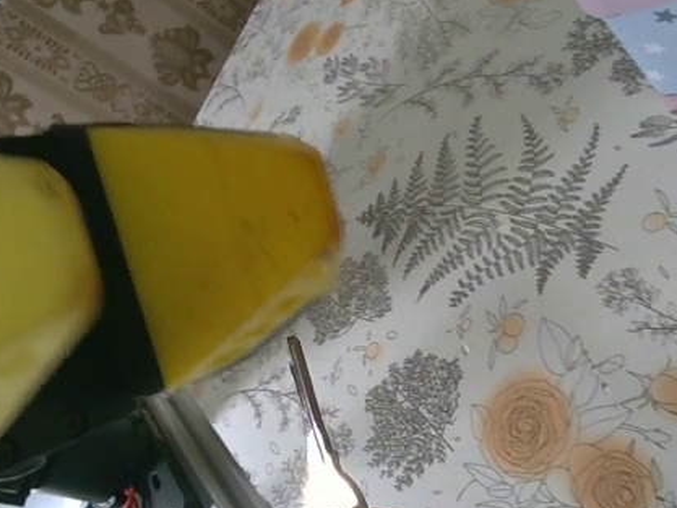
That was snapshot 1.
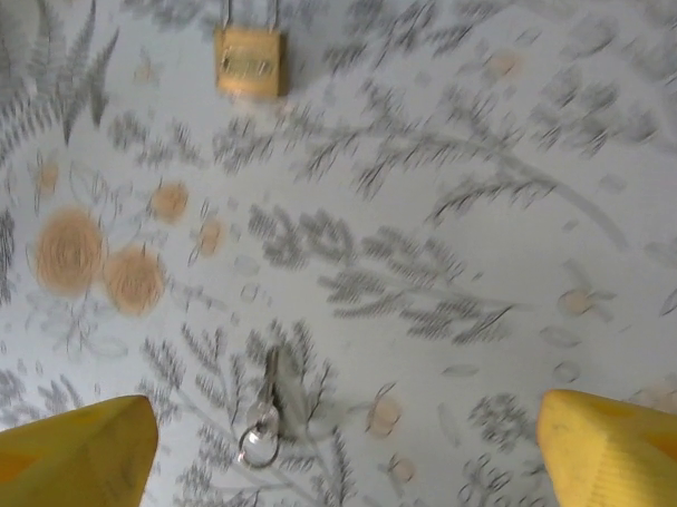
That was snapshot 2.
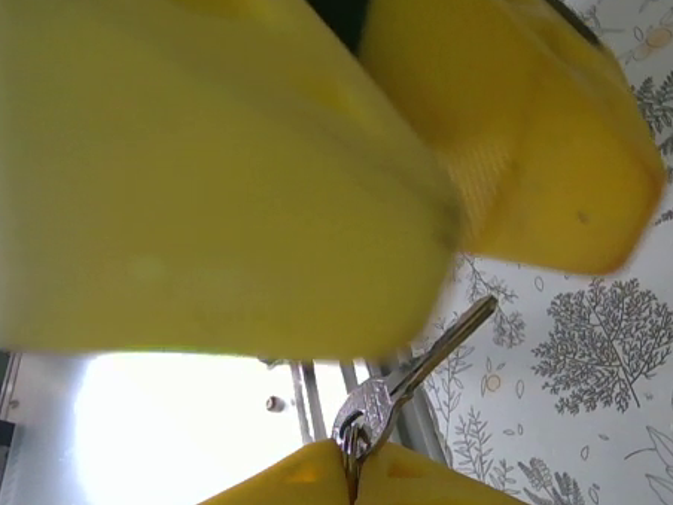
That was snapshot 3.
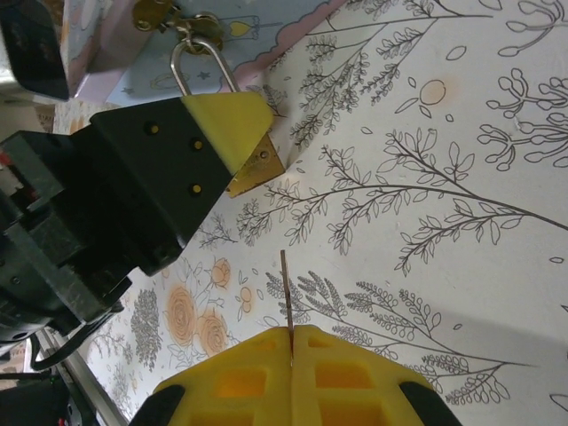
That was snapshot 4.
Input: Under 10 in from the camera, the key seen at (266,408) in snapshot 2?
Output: yes
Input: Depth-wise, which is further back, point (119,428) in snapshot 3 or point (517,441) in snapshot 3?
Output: point (119,428) in snapshot 3
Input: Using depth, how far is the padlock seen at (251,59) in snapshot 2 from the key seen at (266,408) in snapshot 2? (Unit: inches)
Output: 5.3 in
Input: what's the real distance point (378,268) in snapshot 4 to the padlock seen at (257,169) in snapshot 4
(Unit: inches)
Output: 3.0 in
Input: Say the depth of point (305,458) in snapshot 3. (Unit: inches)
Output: 3.3 in
